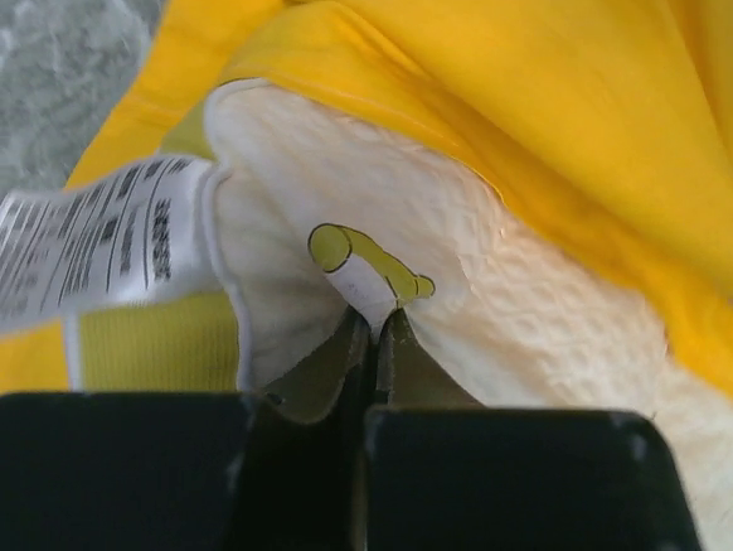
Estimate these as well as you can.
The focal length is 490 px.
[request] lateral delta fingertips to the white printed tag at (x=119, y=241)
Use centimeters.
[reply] left by 7.0 cm
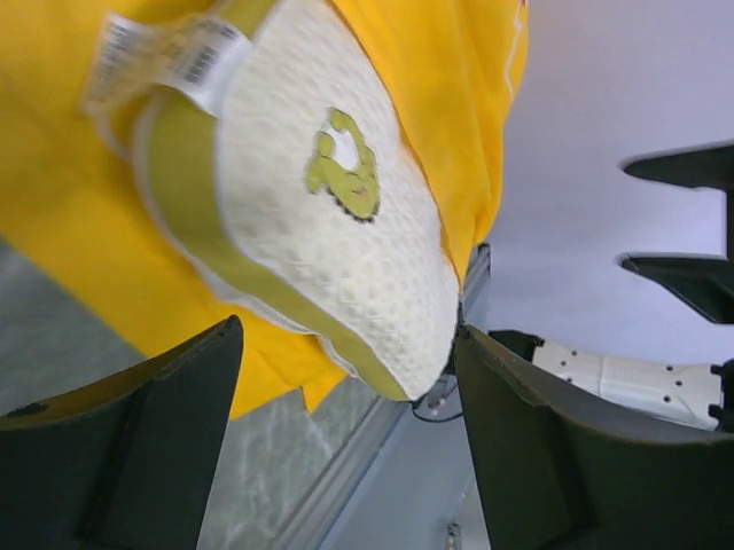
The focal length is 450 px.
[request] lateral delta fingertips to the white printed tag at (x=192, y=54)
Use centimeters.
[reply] left by 6.4 cm
